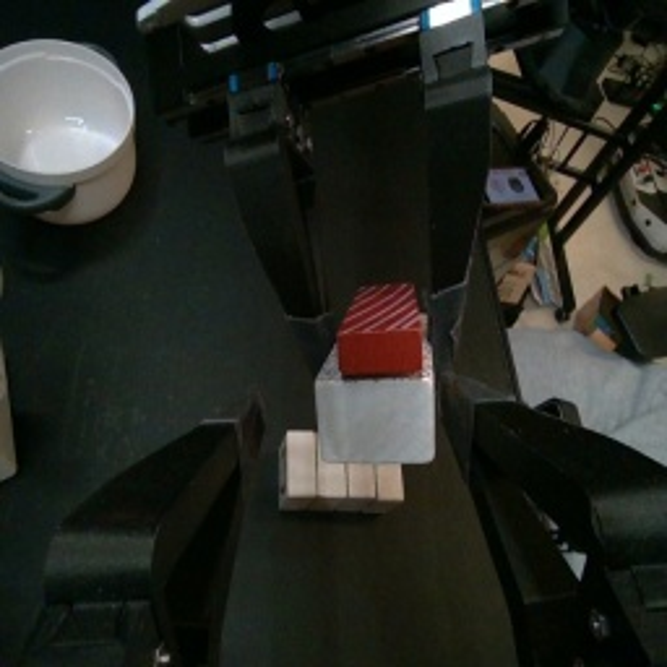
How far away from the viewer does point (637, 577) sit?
0.233 ft

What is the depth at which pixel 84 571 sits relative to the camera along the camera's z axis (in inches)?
2.72

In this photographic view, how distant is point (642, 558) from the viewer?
2.83 inches

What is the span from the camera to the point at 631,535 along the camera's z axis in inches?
2.82

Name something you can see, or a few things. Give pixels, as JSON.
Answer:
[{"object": "sushi", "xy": [381, 350]}]

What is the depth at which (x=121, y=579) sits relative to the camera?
69 millimetres

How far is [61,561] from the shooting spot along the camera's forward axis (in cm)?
7.0

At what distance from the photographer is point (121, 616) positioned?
69mm
